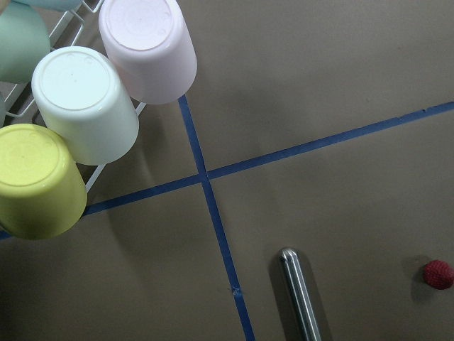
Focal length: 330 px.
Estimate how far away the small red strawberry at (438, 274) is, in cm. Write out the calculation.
Actual size: about 3.1 cm
Endpoints: (438, 260), (438, 289)
Size in the image = 289 - 260 = 29 px
Distance from the camera = focal length * actual size / size in the image = 330 * 3.1 / 29 = 35.3 cm
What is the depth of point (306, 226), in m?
0.373
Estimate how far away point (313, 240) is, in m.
0.373
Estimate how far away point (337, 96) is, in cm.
37.7
